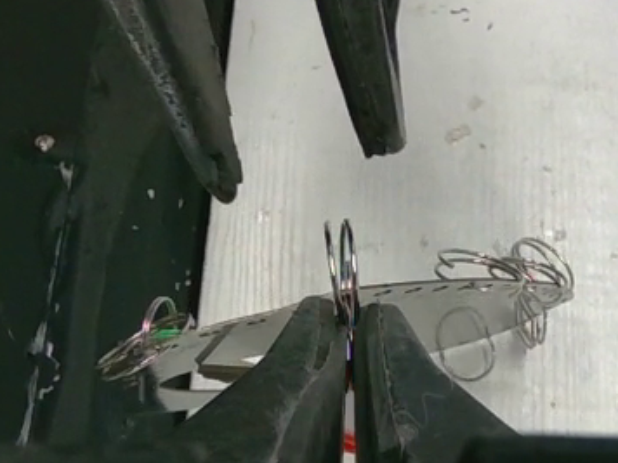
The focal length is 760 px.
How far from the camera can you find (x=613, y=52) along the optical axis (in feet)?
1.084

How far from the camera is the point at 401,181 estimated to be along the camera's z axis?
0.328 meters

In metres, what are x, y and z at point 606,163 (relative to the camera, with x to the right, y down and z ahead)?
(0.129, -0.029, 0.316)

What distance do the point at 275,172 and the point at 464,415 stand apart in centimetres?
25.9

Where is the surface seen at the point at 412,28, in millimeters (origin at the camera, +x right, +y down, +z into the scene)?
(49, -95, 350)

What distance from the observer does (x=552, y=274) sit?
30.3 centimetres

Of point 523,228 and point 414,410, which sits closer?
point 414,410

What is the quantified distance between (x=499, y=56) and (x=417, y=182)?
0.236ft

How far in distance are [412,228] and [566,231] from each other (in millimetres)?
65

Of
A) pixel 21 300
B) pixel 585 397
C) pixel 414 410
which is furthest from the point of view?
pixel 21 300

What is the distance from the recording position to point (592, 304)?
0.985 ft

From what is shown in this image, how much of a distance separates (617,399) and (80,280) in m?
0.230

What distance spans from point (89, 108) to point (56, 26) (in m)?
0.050

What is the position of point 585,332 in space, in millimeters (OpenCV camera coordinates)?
(112, 41, 298)

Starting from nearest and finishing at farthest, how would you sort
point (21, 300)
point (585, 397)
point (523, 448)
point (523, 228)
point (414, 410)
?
point (523, 448)
point (414, 410)
point (585, 397)
point (523, 228)
point (21, 300)

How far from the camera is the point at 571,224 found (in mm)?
311

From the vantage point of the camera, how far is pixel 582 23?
0.337 meters

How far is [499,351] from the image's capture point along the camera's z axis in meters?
0.301

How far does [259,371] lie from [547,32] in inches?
11.19

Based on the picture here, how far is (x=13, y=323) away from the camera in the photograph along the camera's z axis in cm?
33.6

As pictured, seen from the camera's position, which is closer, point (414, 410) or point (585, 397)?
point (414, 410)

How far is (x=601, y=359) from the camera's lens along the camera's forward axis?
293 millimetres

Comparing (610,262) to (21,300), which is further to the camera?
(21,300)
